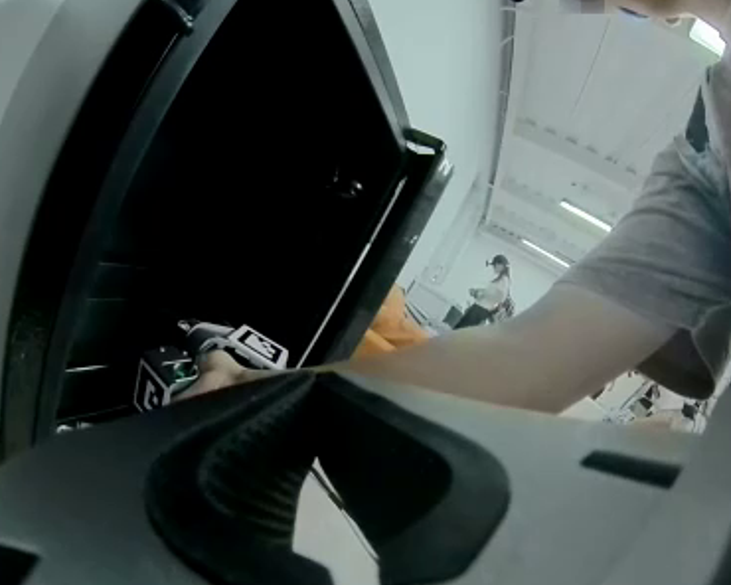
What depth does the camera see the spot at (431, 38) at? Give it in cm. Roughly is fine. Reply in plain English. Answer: 91 centimetres or so.
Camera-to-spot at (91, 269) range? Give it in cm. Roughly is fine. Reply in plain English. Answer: It's about 10 centimetres away.
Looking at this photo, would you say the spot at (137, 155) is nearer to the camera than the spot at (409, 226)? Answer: Yes.
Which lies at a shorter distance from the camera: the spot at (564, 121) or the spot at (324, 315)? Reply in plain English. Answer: It's the spot at (324, 315).
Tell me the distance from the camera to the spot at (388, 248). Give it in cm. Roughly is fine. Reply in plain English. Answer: It's 41 centimetres away.
